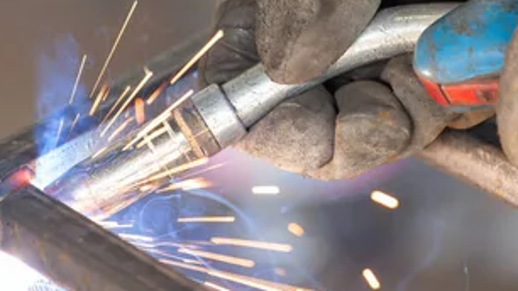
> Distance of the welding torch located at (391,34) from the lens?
64.2 cm
